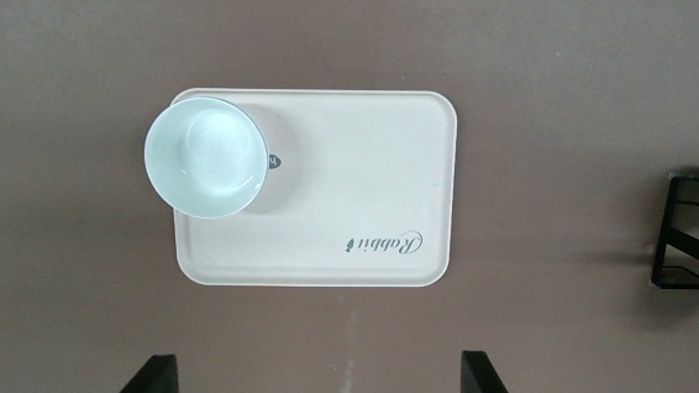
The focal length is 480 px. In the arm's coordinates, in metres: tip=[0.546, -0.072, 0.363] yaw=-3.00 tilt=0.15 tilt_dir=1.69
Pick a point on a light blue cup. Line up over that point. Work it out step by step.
Light blue cup: pixel (206, 151)
Spot straight below the gripper: (343, 159)
Gap right in the image ≈ -0.144 m
Gap up in the image ≈ 0.015 m
Image right, in the arm's axes = (cos(yaw), sin(yaw)) = (cos(-3.00), sin(-3.00)) = (-0.990, -0.141)
Image up, in the arm's axes = (-sin(yaw), cos(yaw)) = (0.141, -0.990)
Move = gap right × image right + gap up × image up = -0.144 × (-0.990, -0.141) + 0.015 × (0.141, -0.990) = (0.145, 0.005) m
Target = tip + move = (0.546, -0.072) + (0.145, 0.005) = (0.691, -0.067) m
Length of the move = √(0.145² + 0.005²) = 0.145 m
Lined up already (within 0.02 m)? 0.145 ≥ 0.02, so no
